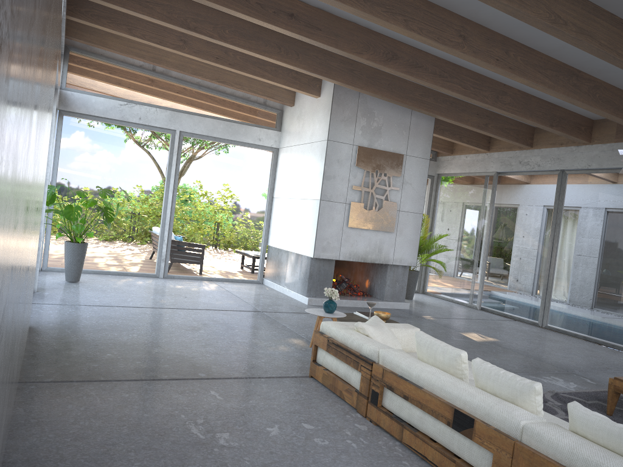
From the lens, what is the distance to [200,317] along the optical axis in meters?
6.76

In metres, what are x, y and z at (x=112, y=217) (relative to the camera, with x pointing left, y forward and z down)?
(2.89, 7.82, -0.22)

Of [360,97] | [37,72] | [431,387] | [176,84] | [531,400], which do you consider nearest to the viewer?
[37,72]

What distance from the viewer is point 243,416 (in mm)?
3712

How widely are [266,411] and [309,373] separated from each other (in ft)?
3.38

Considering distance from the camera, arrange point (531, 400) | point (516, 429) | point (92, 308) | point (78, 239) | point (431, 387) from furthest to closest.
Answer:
point (78, 239)
point (92, 308)
point (431, 387)
point (531, 400)
point (516, 429)

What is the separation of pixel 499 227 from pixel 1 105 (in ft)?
33.9

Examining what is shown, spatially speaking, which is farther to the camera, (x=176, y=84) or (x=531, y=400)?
(x=176, y=84)

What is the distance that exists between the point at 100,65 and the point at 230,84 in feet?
7.17

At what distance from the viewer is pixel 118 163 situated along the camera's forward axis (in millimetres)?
9366

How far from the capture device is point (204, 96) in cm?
991

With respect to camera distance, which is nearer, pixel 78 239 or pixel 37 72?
pixel 37 72

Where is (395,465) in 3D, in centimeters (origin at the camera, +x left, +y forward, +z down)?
(-50, 323, 139)

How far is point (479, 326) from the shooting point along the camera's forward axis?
8.69m

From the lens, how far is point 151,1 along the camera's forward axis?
679cm

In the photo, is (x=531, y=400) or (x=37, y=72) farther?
(x=531, y=400)

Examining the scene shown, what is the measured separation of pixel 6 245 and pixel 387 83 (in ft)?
24.5

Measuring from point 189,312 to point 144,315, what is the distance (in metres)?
0.66

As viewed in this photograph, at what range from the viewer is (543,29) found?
16.6 ft

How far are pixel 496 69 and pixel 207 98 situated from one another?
5.50 meters

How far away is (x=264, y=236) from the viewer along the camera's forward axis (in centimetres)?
1058

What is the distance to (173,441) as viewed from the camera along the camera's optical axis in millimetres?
3189

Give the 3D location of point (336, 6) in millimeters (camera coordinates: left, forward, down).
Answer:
(-248, 5431, -2287)
